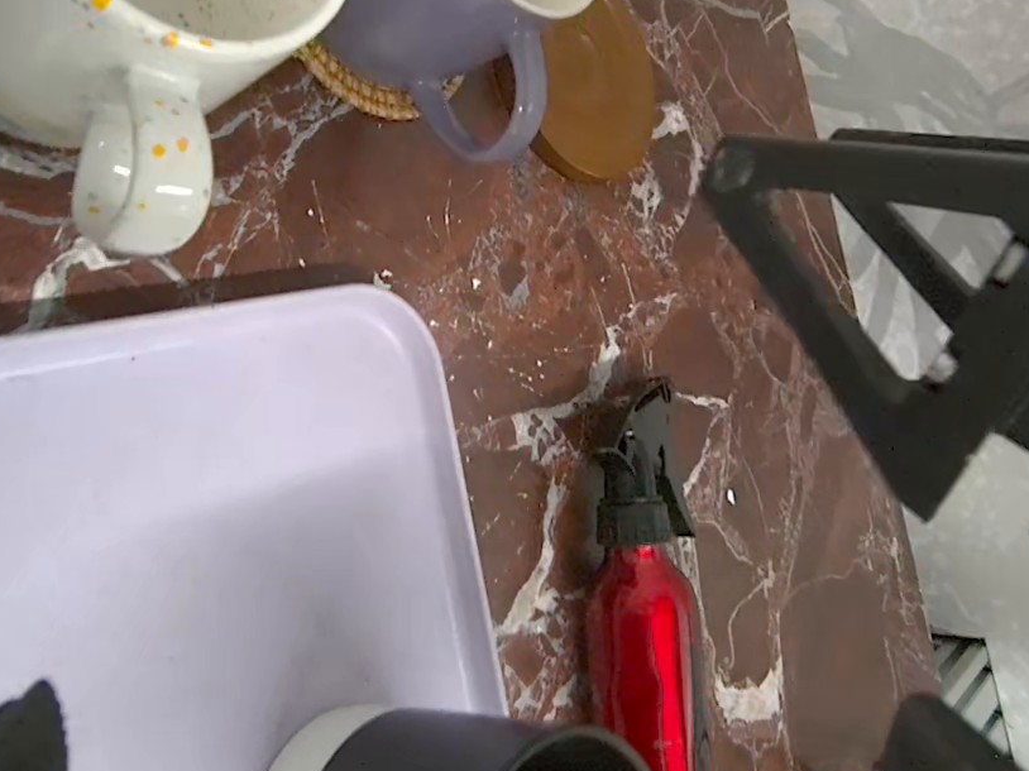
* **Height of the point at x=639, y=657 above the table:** 0.035 meters
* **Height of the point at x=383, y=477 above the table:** 0.000 meters
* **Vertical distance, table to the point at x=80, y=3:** 0.096 meters
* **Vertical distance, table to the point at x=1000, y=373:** 0.214 meters
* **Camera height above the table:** 0.266 meters
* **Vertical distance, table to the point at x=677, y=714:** 0.044 meters
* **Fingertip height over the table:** 0.187 meters
